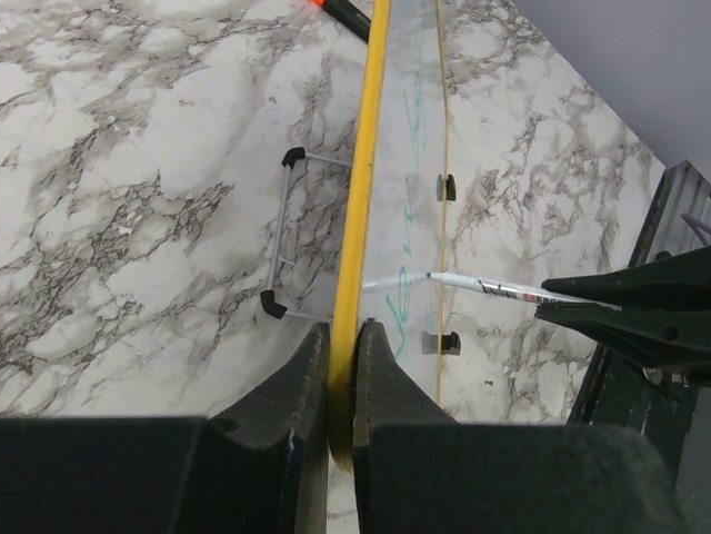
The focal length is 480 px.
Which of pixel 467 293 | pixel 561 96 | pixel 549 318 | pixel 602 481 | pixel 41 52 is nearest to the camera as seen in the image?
pixel 602 481

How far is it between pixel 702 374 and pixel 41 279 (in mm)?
408

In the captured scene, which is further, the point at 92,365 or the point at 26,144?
the point at 26,144

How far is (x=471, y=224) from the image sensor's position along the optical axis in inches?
19.74

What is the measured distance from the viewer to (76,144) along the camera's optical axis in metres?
0.356

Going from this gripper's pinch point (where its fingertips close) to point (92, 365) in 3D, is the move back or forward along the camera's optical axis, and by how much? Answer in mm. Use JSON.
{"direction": "forward", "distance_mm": 161}

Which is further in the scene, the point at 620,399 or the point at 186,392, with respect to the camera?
the point at 620,399

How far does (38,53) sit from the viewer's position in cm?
36.9

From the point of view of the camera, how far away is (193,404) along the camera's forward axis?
327 mm

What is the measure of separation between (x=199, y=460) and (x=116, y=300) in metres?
0.331

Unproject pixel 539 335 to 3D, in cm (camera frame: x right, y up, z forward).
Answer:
(18.8, -7.0, 48.5)

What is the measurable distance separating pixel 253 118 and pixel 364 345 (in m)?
0.360

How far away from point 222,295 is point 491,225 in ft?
0.968

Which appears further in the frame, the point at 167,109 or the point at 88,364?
the point at 167,109

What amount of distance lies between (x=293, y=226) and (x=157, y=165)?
4.55 inches

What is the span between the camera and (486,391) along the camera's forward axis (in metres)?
0.433

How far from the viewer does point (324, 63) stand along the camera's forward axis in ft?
1.617

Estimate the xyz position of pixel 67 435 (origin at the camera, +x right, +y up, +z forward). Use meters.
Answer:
(-0.021, -0.012, 0.036)

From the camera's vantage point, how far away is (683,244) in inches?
25.71

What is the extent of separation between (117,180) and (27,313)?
111 mm

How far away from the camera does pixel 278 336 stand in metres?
0.368

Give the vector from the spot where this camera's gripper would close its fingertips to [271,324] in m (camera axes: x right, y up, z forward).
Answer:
(-0.061, -0.023, 0.221)

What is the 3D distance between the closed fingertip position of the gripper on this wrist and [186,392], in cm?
22.0

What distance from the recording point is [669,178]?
2.329 ft

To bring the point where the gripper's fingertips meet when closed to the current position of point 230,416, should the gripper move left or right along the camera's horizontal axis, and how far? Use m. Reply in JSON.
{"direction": "left", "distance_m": 0.017}

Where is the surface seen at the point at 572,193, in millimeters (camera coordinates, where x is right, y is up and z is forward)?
(274, 93, 596)

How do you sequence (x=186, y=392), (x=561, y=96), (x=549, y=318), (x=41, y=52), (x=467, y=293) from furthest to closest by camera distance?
(x=561, y=96)
(x=467, y=293)
(x=41, y=52)
(x=186, y=392)
(x=549, y=318)
